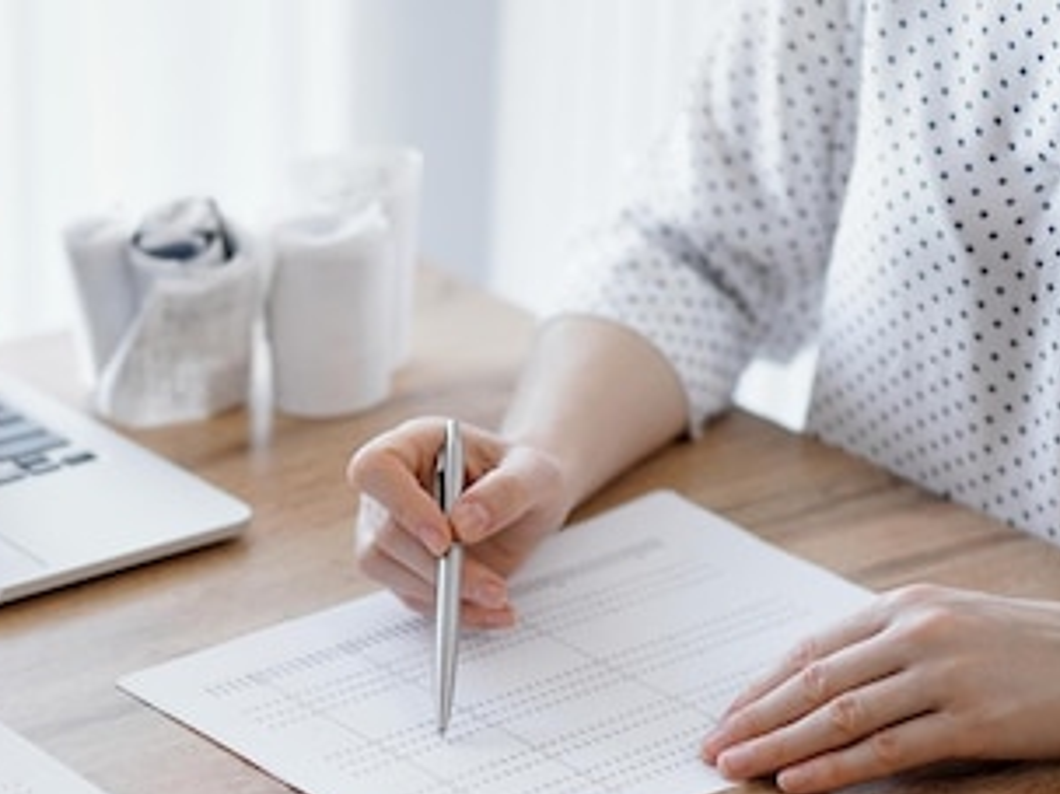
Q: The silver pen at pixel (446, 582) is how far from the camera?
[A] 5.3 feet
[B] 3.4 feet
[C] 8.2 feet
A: A
